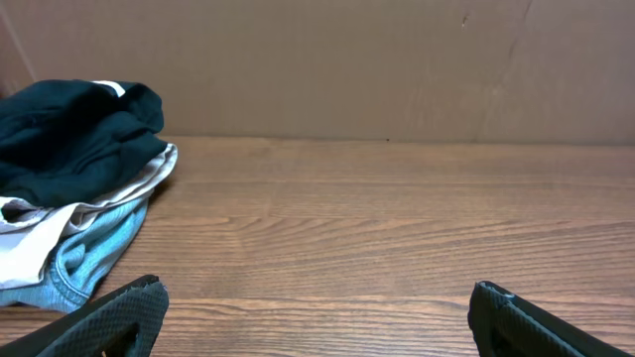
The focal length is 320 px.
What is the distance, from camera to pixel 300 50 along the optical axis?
52.8 cm

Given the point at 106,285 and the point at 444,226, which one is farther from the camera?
the point at 444,226

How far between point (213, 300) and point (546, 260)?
357mm

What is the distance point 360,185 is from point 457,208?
13.8cm

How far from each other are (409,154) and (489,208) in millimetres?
182

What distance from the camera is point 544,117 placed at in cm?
61.8

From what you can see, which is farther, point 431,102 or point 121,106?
point 431,102

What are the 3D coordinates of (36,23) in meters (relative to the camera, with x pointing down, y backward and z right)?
(-0.241, -0.493, -0.435)

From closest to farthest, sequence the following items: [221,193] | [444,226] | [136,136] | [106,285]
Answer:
[106,285]
[136,136]
[444,226]
[221,193]

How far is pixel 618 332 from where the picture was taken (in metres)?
0.281

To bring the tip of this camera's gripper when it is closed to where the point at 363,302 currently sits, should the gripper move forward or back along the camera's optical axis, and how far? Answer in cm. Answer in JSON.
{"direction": "forward", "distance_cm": 20.3}

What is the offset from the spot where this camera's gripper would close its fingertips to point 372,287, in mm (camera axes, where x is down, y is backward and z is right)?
(72, -220, 54)

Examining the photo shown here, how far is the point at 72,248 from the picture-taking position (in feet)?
0.916

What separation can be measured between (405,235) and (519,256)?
0.417 feet

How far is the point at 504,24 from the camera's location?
0.514m

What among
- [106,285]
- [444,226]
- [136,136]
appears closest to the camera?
[106,285]

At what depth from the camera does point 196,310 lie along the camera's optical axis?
0.283 m

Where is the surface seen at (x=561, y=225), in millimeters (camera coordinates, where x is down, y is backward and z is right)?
(60, -414, 315)

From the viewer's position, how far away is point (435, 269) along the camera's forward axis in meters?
0.339

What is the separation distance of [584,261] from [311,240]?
0.310 m

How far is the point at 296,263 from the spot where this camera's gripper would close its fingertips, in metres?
0.251

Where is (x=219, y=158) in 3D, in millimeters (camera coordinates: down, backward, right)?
(-36, -539, -165)

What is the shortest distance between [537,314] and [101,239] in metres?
0.358

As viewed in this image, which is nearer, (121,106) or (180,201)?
(121,106)

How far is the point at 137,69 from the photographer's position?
0.538 m

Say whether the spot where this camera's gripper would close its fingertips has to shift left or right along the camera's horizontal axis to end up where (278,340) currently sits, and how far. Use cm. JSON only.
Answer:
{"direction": "left", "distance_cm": 3.2}

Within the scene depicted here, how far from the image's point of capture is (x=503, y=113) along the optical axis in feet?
1.998
